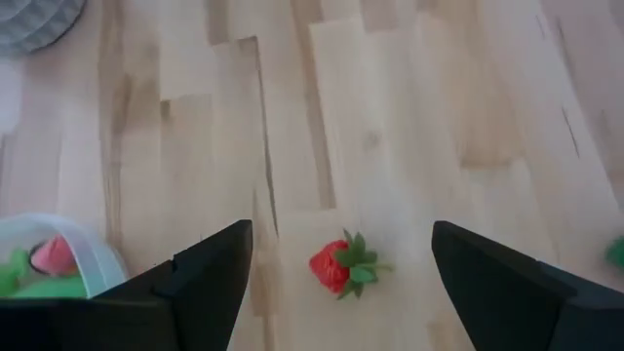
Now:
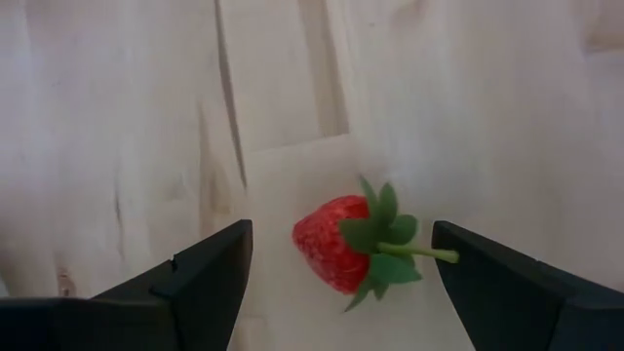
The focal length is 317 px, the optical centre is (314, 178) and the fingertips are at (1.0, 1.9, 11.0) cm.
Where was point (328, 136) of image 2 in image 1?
[324, 209]
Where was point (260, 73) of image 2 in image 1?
[289, 171]
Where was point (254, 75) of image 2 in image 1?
[286, 172]
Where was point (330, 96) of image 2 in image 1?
[329, 185]
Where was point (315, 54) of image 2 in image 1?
[322, 161]
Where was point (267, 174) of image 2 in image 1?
[292, 230]
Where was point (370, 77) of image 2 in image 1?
[354, 175]
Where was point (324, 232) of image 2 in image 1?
[325, 259]
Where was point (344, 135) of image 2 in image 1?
[333, 209]
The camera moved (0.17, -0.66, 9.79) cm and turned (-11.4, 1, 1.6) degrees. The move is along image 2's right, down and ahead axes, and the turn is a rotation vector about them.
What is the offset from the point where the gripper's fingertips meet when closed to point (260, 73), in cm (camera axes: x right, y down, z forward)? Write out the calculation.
Same point in image 1: (289, 171)
Lens distortion: small
Without the rotation = (289, 171) rotated by (11.4, -1, -1.6) degrees = (282, 108)
Shift in y = 108 - 73 = 35 px
Pixels from centre = 108 - 178 = -70 px
Depth = (focal length × move down - pixels from centre × move ahead) / shift = (317 × (-0.66) - (-70) × 9.79) / 35 = (-209.22 - (-685.3)) / 35 = 476.08 / 35 = 13.6 cm
Right of the camera = (x - centre x) × depth / focal length = (260 - 314) × 13.6 / 317 = -2.3 cm
Down from the camera = (y - centre y) × depth / focal length = (73 - 178) × 13.6 / 317 = -4.5 cm
Offset = (right, down, depth) - fingertips = (-2.3, -4.5, 13.6) - (1.0, 1.9, 11.0) = (-3.3, -6.4, 2.6) cm
Between the fingers? no
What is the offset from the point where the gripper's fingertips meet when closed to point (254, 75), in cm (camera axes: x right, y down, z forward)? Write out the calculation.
Same point in image 1: (286, 172)
Lens distortion: small
Without the rotation = (286, 172) rotated by (11.4, -1, -1.6) degrees = (279, 109)
Shift in y = 109 - 75 = 34 px
Pixels from centre = 109 - 178 = -69 px
Depth = (focal length × move down - pixels from centre × move ahead) / shift = (317 × (-0.66) - (-69) × 9.79) / 34 = (-209.22 - (-675.51)) / 34 = 466.29 / 34 = 13.7 cm
Right of the camera = (x - centre x) × depth / focal length = (254 - 314) × 13.7 / 317 = -2.6 cm
Down from the camera = (y - centre y) × depth / focal length = (75 - 178) × 13.7 / 317 = -4.5 cm
Offset = (right, down, depth) - fingertips = (-2.6, -4.5, 13.7) - (1.0, 1.9, 11.0) = (-3.6, -6.4, 2.7) cm
Between the fingers? no
